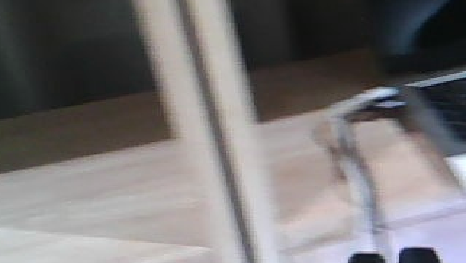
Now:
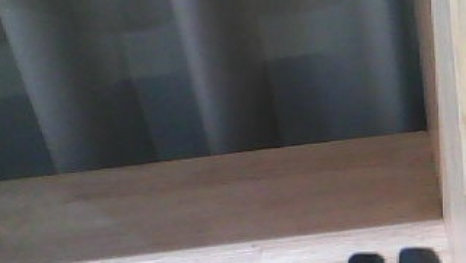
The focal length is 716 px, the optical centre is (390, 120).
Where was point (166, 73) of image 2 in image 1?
out of view
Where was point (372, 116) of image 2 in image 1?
hidden
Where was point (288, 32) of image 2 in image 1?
[86, 14]
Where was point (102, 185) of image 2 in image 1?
out of view
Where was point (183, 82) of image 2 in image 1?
out of view
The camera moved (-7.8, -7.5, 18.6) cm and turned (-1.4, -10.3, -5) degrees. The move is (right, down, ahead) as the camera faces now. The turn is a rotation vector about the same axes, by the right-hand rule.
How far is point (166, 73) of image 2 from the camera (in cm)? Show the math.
In image 1: out of view, so can't triangulate
Depth ~ 60.4 cm
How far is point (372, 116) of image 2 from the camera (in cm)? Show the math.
In image 1: hidden, so can't triangulate
Depth ~ 62.1 cm
